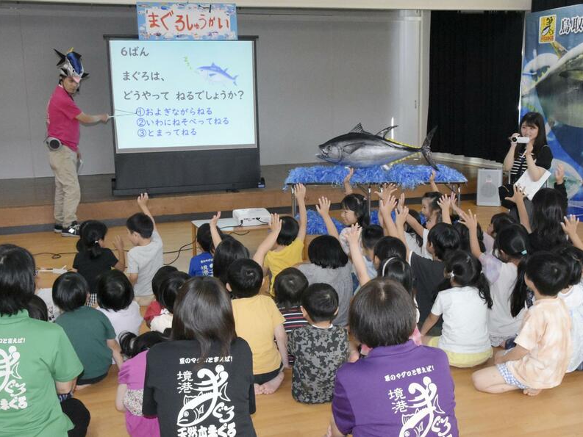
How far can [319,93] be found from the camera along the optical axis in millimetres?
9413

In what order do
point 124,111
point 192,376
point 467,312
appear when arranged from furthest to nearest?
point 124,111
point 467,312
point 192,376

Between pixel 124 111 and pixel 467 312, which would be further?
pixel 124 111

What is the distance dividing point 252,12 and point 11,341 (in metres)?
7.70

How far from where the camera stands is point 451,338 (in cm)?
299

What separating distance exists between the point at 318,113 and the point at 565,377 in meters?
6.93

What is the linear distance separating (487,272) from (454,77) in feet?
20.8

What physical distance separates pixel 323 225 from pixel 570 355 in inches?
110

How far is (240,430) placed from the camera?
5.61 ft

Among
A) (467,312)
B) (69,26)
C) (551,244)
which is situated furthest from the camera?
(69,26)

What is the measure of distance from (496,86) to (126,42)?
4695 mm

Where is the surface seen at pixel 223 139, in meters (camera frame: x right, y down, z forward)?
(-0.71, -0.83, 6.69)

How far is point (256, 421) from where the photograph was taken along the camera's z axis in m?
2.65

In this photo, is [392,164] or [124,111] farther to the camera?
[124,111]

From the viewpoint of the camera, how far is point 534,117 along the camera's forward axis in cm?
475

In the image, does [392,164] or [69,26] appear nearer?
[392,164]

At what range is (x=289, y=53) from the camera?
362 inches

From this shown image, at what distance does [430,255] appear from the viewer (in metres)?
3.95

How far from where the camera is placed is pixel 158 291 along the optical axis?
2889 mm

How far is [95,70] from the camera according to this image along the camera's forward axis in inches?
329

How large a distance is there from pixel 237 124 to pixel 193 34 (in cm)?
101

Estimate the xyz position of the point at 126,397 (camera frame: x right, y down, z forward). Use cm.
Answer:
(-58, 63, 224)

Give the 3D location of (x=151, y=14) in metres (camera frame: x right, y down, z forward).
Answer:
(-1.34, -1.96, 6.07)
